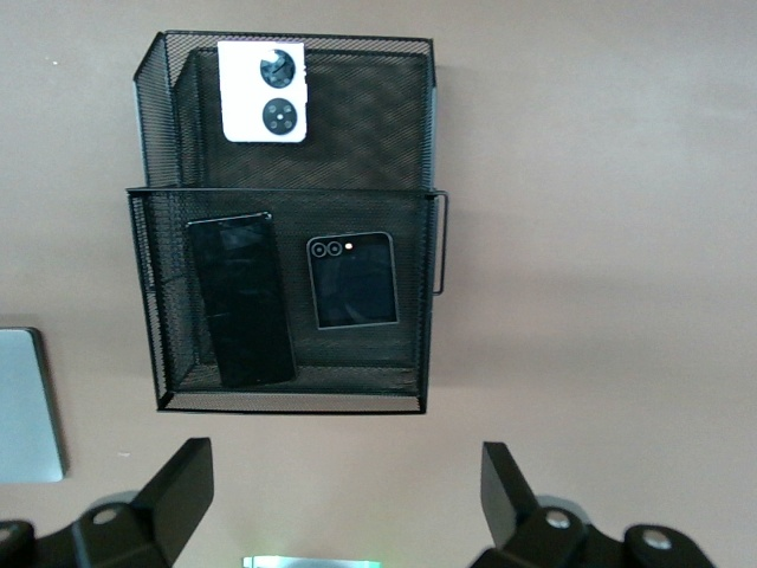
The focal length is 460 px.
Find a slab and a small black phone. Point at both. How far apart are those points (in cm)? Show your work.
Slab: at (243, 298), depth ≈ 39.7 cm
Small black phone: at (351, 281), depth ≈ 39.1 cm
Difference across the image ≈ 9.6 cm
Depth difference = 39.7 - 39.1 = 0.6 cm
Straight-line distance = √(difference across the image² + depth difference²) = √(9.6² + 0.6²) = 9.6 cm
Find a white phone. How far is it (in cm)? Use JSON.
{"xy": [263, 91], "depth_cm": 40.4}
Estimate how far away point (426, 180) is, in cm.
45.4
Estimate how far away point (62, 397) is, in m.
0.574
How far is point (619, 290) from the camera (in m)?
0.547
